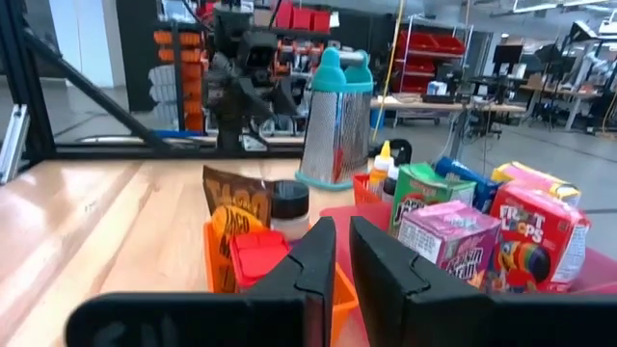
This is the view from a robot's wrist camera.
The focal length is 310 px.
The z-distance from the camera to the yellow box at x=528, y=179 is 32cm.
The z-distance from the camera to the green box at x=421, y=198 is 34cm.
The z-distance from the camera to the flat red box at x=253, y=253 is 25cm.
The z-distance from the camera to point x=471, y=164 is 327cm.
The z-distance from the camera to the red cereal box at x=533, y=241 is 28cm.
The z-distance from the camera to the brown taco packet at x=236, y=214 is 30cm.
